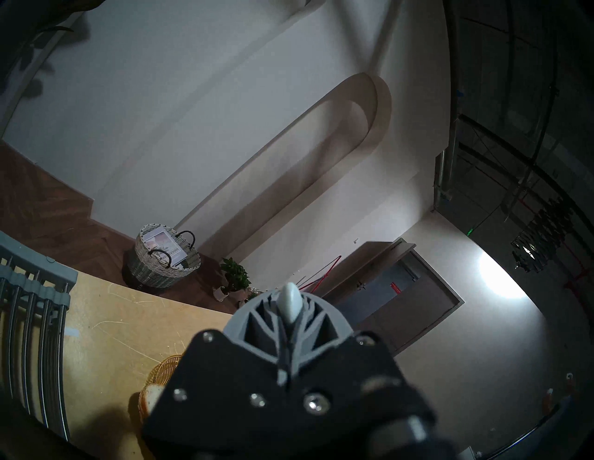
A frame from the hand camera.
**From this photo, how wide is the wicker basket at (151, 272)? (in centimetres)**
I'd put it at 39.5 centimetres.

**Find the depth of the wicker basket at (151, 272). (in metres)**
The wicker basket at (151, 272) sits about 1.161 metres away.

